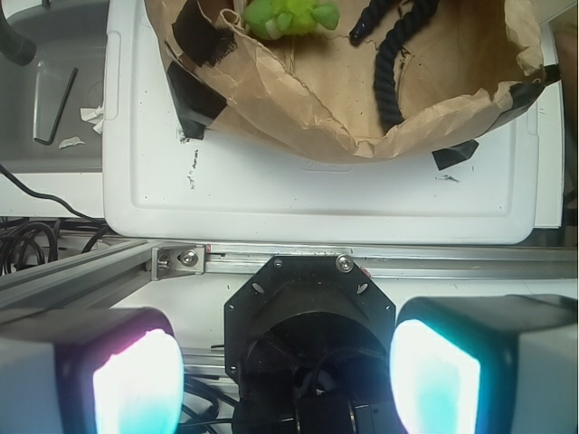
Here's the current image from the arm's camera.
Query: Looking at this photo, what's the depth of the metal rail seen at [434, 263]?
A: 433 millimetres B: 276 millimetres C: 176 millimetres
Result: B: 276 millimetres
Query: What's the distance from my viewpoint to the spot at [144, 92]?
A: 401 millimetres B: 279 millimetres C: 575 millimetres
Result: B: 279 millimetres
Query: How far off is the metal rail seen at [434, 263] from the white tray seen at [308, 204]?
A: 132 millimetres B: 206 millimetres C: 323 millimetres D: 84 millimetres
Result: A: 132 millimetres
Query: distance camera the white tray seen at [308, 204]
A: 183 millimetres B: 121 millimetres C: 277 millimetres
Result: C: 277 millimetres
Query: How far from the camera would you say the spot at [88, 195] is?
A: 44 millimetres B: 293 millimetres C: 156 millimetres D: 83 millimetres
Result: B: 293 millimetres
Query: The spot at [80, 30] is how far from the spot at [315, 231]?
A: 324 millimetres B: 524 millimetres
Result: A: 324 millimetres
